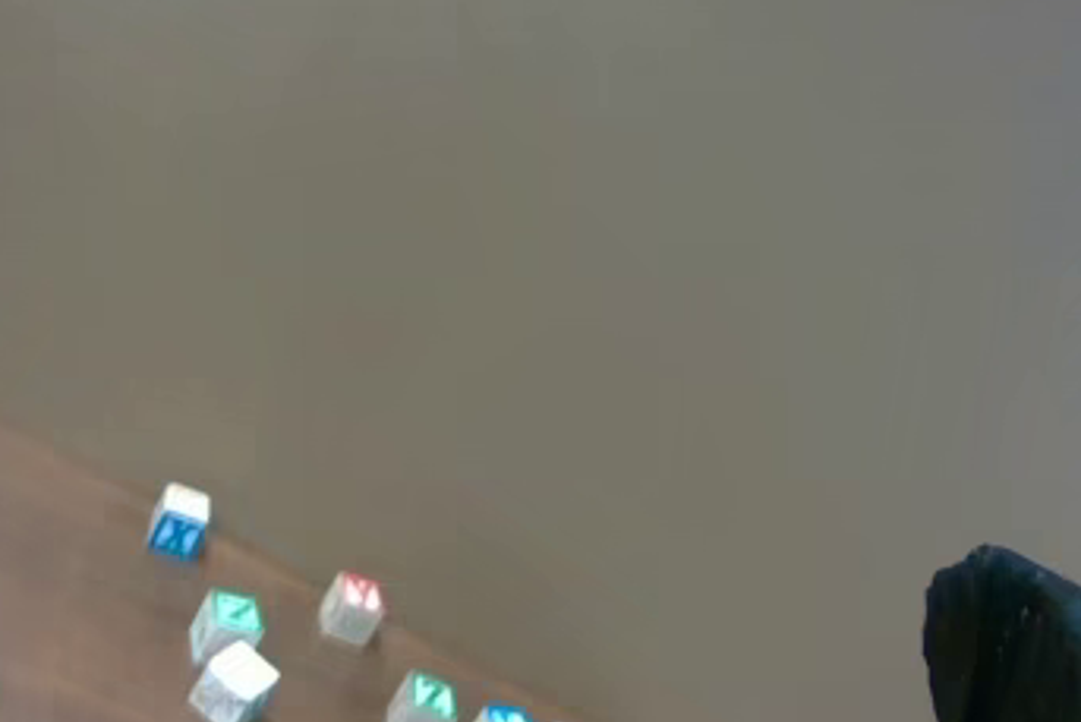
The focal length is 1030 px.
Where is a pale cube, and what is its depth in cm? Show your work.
Position in the image: (237, 682)
Edges: (204, 718), (262, 660)
Size in the image = sqrt((262 - 204)**2 + (718 - 660)**2) = 82 px
Actual size ~ 4.0 cm
Depth = focal length * actual size / size in the image = 1030 * 4.0 / 82 = 50.2 cm
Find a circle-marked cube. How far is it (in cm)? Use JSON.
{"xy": [427, 698], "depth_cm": 59.4}
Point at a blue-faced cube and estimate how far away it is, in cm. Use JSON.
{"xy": [181, 518], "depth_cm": 64.1}
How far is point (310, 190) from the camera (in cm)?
64.2
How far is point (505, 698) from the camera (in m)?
0.69
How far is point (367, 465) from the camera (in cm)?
68.4
